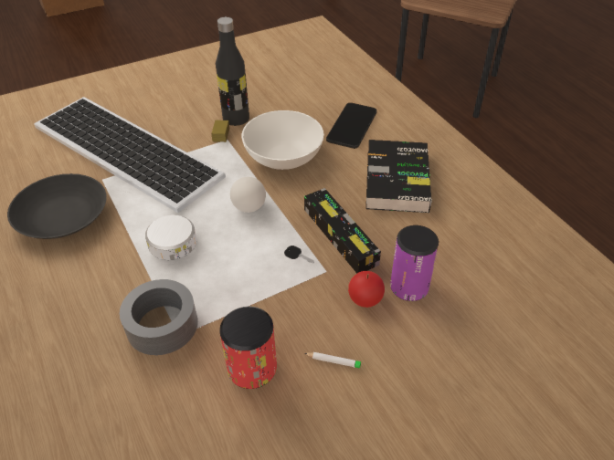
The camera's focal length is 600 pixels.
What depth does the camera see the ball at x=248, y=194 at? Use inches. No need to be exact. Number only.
43
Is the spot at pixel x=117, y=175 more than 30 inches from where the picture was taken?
yes
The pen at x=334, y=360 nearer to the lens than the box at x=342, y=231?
yes
